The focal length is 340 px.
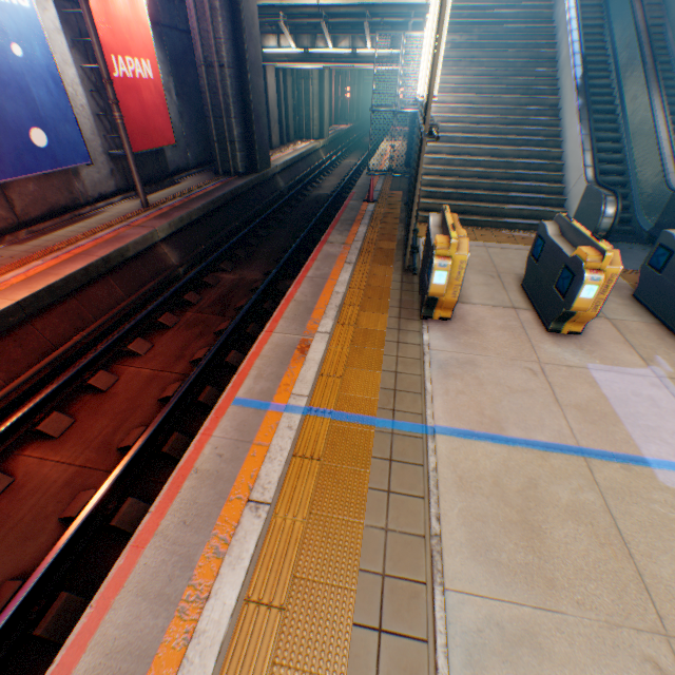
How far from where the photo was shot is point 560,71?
10766 mm

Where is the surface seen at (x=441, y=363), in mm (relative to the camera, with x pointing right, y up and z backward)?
(1446, -360, -4699)

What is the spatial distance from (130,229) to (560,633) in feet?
35.8

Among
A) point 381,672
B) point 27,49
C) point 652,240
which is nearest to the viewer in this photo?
point 381,672

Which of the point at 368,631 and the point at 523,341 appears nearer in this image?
the point at 368,631

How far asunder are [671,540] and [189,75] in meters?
18.9

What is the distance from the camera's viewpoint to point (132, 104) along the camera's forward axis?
10375 millimetres

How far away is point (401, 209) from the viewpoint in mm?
11031

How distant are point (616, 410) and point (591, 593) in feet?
7.62

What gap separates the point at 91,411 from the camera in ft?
18.0

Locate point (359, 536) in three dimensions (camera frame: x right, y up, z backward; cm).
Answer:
(18, -169, -287)

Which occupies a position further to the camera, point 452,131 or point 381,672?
point 452,131

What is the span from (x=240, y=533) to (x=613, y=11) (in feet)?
61.9

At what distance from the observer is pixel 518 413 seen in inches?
157

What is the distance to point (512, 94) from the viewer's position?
11.0m

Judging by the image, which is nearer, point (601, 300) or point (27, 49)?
point (601, 300)

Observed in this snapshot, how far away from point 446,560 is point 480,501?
0.66m

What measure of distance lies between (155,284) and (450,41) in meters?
13.1

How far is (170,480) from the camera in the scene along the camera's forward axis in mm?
3260

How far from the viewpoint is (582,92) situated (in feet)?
32.0

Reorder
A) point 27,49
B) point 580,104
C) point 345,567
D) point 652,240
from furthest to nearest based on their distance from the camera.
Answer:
point 580,104, point 652,240, point 27,49, point 345,567

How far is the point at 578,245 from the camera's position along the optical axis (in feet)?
16.8

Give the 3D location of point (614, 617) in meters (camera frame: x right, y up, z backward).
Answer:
(1.99, -2.02, -2.43)
